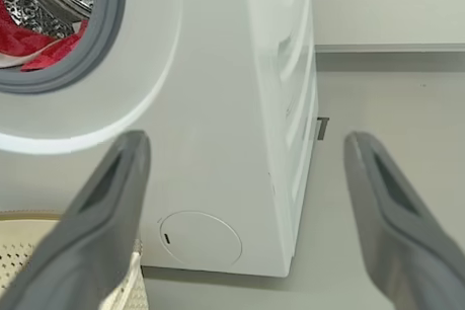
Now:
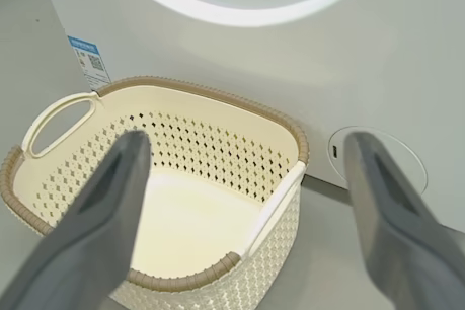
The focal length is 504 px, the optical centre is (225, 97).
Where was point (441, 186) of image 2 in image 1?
[251, 246]
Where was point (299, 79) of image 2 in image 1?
hidden
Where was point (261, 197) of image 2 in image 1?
[113, 297]
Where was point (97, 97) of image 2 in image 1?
out of view
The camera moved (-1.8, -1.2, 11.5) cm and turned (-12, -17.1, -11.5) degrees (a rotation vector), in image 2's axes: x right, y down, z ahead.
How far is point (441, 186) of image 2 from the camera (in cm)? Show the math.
In image 1: (251, 246)
Lens distortion: small
Corrected for the turn = (251, 246) rotated by (12, 17.1, 11.5) degrees = (383, 159)
Disparity in x = 383 - 441 = -58 px
Pixels from centre = 383 - 225 = 158 px
Depth = (focal length * move right - pixels from centre * move ahead) / disparity = (504 * (-1.8) - 158 * 11.5) / (-58) = (-907.2 - 1817) / (-58) = -2724.2 / (-58) = 47.0 cm
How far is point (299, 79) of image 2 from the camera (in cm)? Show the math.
In image 1: hidden, so can't triangulate
Estimated depth: about 48.1 cm
